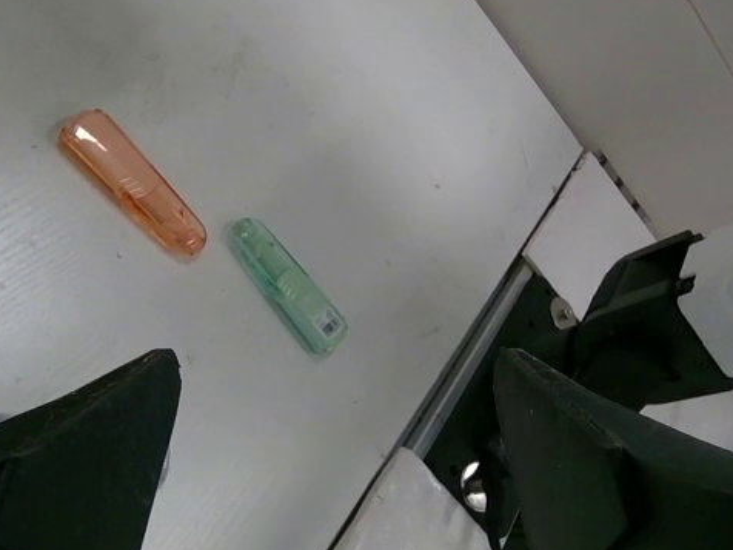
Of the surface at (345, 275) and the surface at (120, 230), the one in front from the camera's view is the surface at (120, 230).
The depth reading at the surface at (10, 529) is 0.08 m.
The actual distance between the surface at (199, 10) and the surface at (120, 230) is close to 0.16 m.
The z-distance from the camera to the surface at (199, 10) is 0.37 m.
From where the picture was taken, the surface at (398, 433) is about 0.35 m away.
